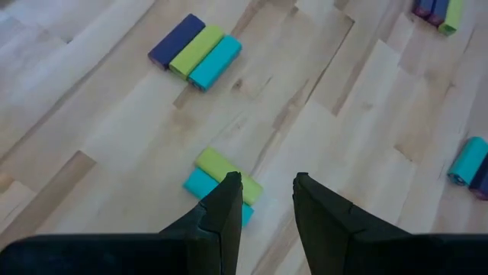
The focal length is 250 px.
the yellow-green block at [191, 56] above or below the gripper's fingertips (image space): Above
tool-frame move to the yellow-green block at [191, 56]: Left: 75 mm / up: 48 mm / forward: 204 mm
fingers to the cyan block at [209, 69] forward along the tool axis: 199 mm
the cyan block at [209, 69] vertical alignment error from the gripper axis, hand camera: Up: 34 mm
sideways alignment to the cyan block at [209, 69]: Left: 53 mm
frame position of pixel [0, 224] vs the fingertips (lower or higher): Lower
